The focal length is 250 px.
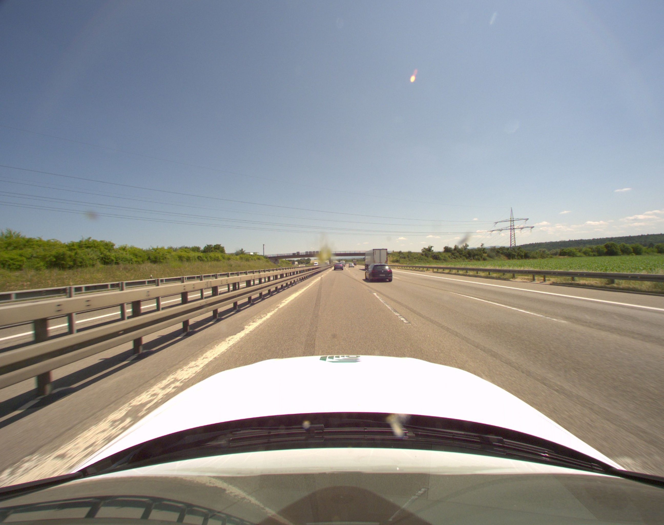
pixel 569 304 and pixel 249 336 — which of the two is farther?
pixel 569 304

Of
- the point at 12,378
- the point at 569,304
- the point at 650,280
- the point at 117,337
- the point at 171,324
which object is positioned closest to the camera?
the point at 12,378

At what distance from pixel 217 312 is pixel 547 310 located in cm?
1003

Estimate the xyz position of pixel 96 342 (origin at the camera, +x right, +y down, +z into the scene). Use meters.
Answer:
(-3.11, 1.04, 3.22)

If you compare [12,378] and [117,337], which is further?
[117,337]

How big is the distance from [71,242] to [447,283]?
1667 inches

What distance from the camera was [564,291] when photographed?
11.6 m

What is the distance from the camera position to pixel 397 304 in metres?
8.76

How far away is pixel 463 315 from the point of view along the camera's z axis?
6927 millimetres

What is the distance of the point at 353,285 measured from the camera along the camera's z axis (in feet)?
53.3

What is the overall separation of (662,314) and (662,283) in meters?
6.17

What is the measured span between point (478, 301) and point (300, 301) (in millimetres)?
6532

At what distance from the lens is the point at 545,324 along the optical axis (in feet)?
18.7

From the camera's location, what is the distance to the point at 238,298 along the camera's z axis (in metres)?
7.60

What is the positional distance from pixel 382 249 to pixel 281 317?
38.5 m

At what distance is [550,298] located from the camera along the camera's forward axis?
31.1ft

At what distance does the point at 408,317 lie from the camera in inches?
262

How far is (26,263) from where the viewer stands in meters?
24.7

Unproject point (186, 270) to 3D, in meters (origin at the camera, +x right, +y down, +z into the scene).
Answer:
(-28.38, 1.73, 46.99)

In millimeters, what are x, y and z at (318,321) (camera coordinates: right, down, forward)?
(-461, 1560, 6461)

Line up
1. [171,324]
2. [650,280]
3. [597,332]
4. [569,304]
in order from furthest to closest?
[650,280] > [569,304] > [597,332] > [171,324]

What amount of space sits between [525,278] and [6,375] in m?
23.3
